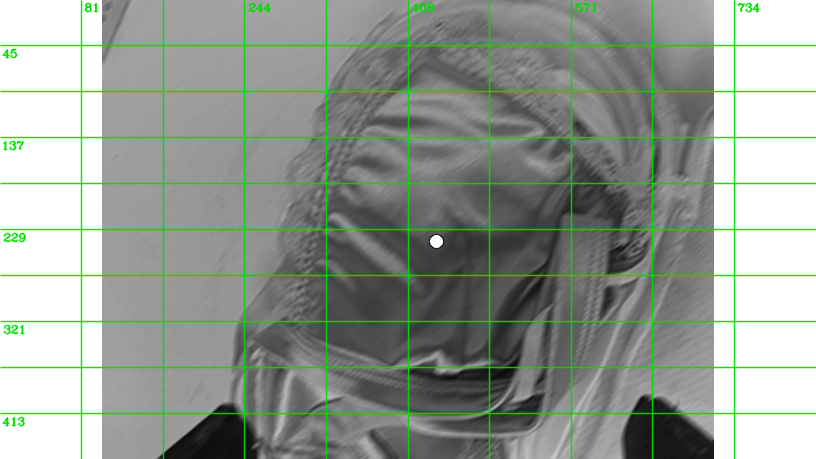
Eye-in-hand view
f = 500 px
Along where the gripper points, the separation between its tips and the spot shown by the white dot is 11.1 cm.
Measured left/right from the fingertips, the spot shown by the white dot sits 0.2 cm to the left.
